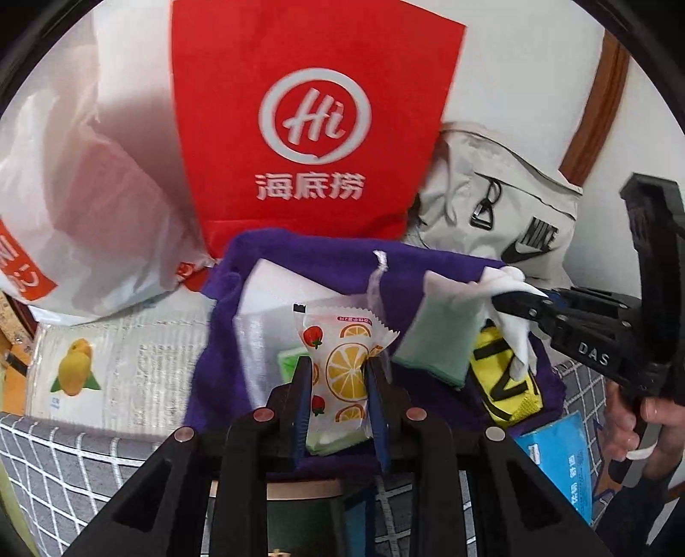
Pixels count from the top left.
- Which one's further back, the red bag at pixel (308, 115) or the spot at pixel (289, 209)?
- The spot at pixel (289, 209)
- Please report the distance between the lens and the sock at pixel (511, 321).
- Approx. 16.3 cm
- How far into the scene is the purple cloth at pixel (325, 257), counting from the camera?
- Approx. 26.3 cm
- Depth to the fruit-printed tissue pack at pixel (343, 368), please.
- Approx. 11.1 cm
